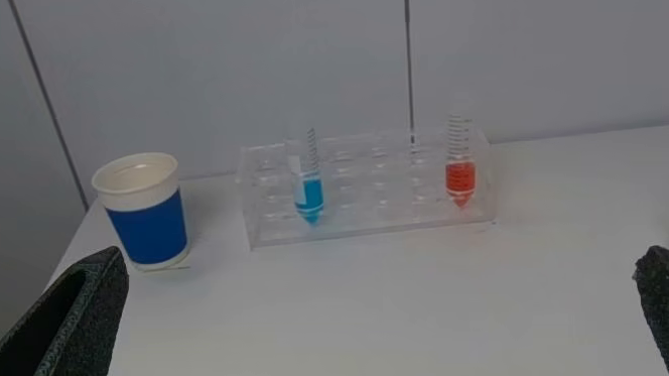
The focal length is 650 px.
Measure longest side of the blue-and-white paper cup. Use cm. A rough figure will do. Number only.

11

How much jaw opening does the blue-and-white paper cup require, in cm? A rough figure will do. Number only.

7

